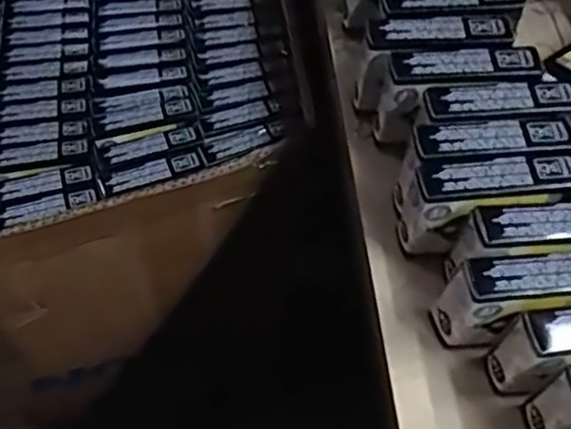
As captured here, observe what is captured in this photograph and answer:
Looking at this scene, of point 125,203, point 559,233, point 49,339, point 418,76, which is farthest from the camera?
point 49,339

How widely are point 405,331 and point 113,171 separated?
0.720ft

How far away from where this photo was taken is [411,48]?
0.355 meters

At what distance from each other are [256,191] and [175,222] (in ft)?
0.198

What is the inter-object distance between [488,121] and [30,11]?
38.5 cm

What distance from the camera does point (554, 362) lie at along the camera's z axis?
0.929 feet

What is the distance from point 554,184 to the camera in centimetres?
31.8

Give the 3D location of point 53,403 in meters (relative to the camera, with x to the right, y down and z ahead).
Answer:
(-0.254, 0.207, 0.717)

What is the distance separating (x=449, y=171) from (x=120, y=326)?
354 millimetres

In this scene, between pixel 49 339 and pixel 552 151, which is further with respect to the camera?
pixel 49 339

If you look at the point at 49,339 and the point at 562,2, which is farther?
the point at 49,339

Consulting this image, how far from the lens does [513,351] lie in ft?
0.976

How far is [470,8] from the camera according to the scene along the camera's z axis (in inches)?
14.56

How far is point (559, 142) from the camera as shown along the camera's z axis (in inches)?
12.96

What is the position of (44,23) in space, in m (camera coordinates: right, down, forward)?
(-0.194, -0.153, 0.536)

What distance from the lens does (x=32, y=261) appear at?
44.5cm

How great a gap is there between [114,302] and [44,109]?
160mm

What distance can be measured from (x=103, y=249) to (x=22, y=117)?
0.111m

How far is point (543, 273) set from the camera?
294 millimetres

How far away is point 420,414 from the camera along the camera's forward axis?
31.7cm

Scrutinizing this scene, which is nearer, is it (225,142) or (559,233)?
(559,233)

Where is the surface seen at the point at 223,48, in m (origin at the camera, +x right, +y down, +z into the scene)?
(-0.047, -0.123, 0.510)

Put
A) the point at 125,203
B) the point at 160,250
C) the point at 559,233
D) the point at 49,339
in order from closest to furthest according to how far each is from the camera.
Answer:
the point at 559,233 → the point at 125,203 → the point at 160,250 → the point at 49,339
